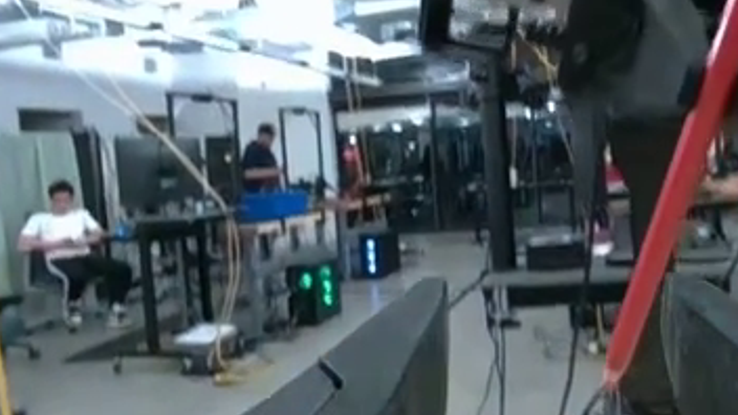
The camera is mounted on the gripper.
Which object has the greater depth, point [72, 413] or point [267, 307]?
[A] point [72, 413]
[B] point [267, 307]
[B]
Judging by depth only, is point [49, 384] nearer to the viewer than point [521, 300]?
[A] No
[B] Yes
[A]
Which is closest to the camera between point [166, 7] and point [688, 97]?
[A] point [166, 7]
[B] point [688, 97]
[B]
